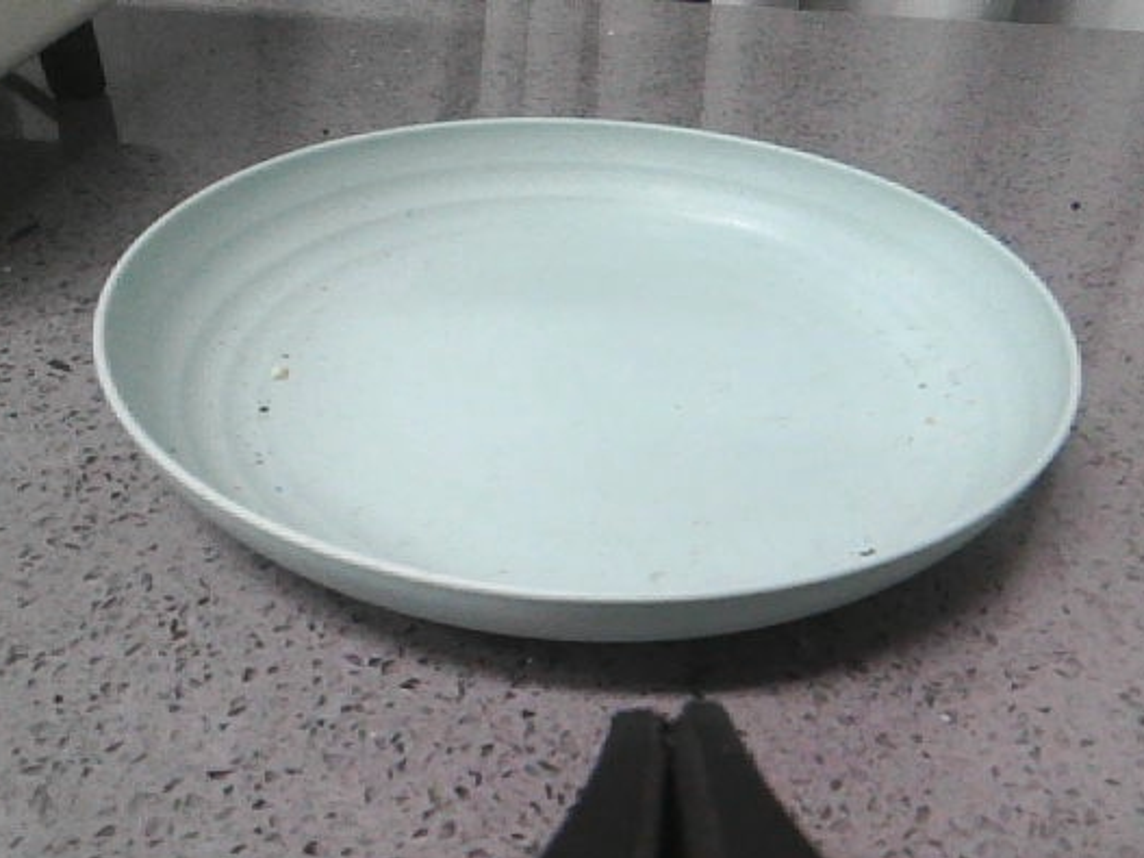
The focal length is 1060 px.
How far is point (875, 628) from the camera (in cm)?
19.9
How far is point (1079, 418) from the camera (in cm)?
26.3
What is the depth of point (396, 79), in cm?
42.5
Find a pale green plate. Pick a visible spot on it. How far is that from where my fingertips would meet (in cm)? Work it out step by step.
Where the fingertips would meet: at (685, 787), depth ≈ 11.7 cm
Pale green plate: at (587, 359), depth ≈ 25.9 cm
Ahead = object depth - fingertip depth = 25.9 - 11.7 = 14.2 cm
Right of the fingertips ≈ -2.3 cm
Down from the fingertips ≈ -6.6 cm
Total distance = sqrt(ahead^2 + right^2 + down^2) = sqrt(14.2^2 + (-2.3)^2 + (-6.6)^2) = 15.8 cm
